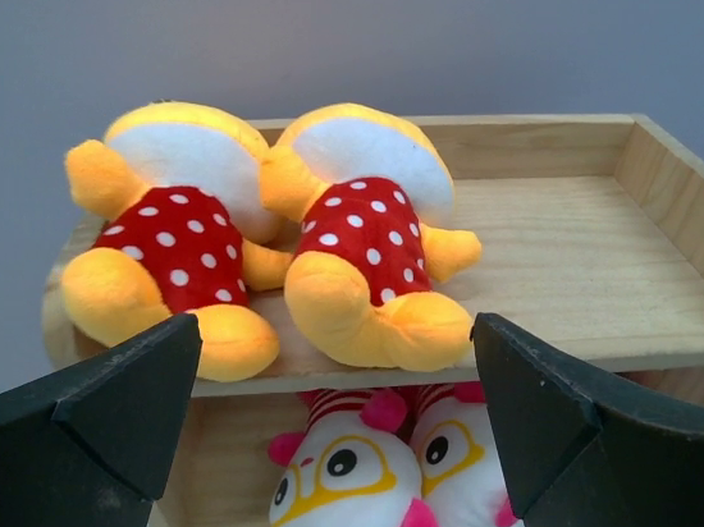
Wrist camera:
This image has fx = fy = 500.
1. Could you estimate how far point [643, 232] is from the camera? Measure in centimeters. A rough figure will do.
36 centimeters
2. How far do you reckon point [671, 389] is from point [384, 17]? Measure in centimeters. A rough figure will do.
35 centimeters
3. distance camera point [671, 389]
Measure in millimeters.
354 millimeters
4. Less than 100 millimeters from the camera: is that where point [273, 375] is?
No
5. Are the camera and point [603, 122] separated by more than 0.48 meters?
No
